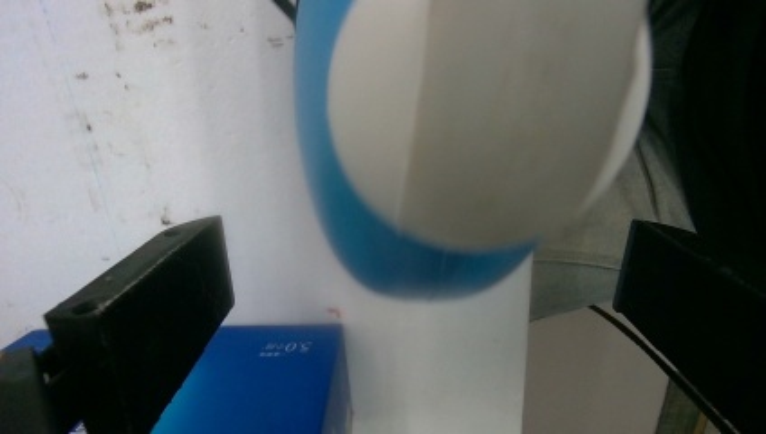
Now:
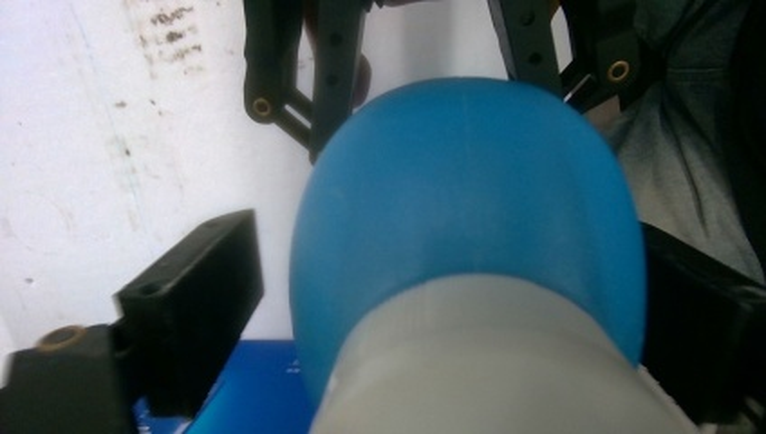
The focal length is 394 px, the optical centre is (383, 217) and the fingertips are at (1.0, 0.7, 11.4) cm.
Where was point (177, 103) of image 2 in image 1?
[146, 78]
